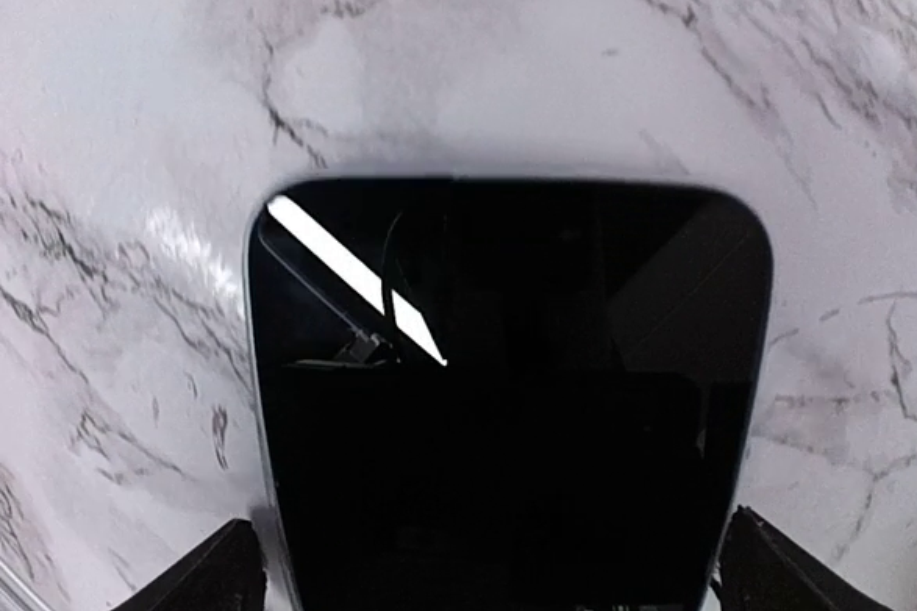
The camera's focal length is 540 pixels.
The remaining forward travel before the fingers are even with the phone is 0.8 cm.
To be in line with the phone, the fingertips should slide 0.4 cm right.
The tool-frame vertical offset from the gripper line to the phone comes out to 2.6 cm up.
